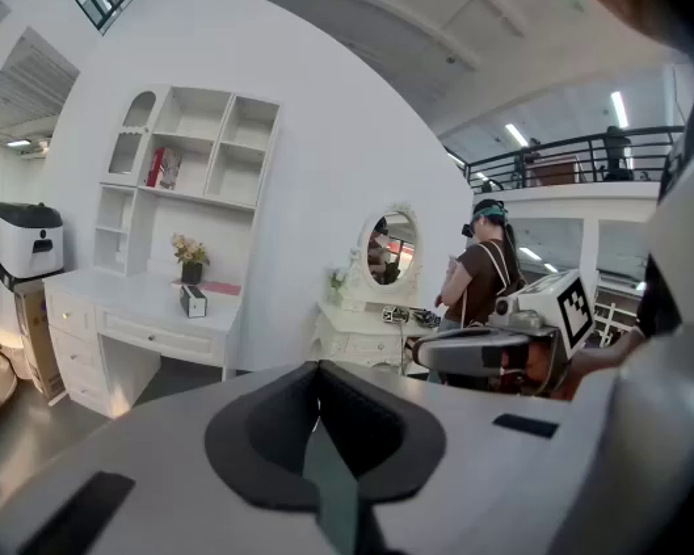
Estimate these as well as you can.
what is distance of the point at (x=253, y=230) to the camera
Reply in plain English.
The range from the camera to the point at (x=253, y=230) is 0.95 meters.
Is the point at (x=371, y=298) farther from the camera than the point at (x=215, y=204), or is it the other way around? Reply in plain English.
Looking at the point at (x=371, y=298) and the point at (x=215, y=204), the one further back is the point at (x=371, y=298).
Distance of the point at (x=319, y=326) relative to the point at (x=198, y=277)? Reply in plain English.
Straight-line distance, the point at (x=198, y=277) to the point at (x=319, y=326): 0.84 meters.
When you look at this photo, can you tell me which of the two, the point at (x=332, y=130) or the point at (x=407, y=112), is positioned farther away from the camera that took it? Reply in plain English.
Seen from the camera, of the point at (x=332, y=130) and the point at (x=407, y=112) the further one is the point at (x=407, y=112).
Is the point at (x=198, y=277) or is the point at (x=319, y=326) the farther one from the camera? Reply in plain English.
From the camera's viewpoint, the farther of the point at (x=198, y=277) and the point at (x=319, y=326) is the point at (x=319, y=326).
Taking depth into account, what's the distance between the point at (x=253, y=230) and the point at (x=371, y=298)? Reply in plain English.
Going straight from the point at (x=253, y=230) to the point at (x=371, y=298) covers 0.92 meters.
